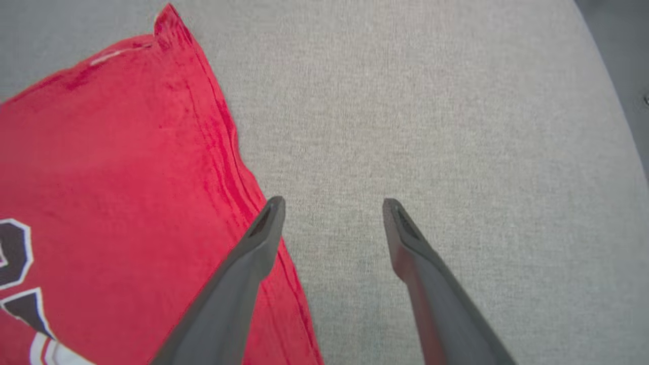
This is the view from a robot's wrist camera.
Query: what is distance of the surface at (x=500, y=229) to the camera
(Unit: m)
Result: 0.166
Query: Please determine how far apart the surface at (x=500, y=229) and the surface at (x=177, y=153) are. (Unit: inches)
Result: 9.2
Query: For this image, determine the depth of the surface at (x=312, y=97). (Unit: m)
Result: 0.195
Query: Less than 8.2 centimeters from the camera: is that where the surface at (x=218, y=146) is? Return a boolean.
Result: false
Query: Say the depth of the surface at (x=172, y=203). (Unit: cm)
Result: 17.1
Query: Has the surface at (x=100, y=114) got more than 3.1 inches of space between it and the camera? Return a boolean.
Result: true
